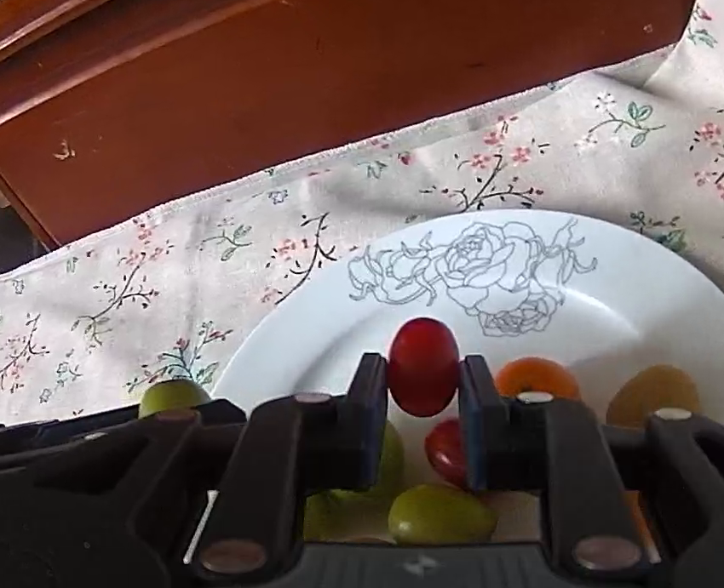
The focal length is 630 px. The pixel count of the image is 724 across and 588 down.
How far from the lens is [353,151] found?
31.8cm

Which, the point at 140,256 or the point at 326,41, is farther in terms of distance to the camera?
the point at 140,256

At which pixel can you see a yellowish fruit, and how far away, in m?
(653, 394), 0.166 m

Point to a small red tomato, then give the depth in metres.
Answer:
[422,366], 0.137 metres

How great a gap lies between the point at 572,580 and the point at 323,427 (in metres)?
0.054

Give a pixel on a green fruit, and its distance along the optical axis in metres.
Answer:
[441, 511], 0.173 metres

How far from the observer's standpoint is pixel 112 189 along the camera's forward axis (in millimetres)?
346

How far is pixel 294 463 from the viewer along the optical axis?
82 millimetres

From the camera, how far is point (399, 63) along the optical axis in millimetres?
284

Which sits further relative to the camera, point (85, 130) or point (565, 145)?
point (85, 130)

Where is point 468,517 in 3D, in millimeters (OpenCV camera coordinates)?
(29, 64, 171)

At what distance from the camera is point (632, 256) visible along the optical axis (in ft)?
0.702

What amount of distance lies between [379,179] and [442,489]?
17.3 centimetres

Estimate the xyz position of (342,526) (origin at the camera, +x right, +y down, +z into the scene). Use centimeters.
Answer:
(-0.7, 7.4, 19.2)

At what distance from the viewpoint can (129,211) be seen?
1.177ft

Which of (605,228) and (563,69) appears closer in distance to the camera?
(605,228)

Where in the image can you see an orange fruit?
(533,378)

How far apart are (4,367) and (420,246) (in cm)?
26.7

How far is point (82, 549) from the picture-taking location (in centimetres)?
5.8

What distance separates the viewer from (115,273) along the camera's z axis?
346mm
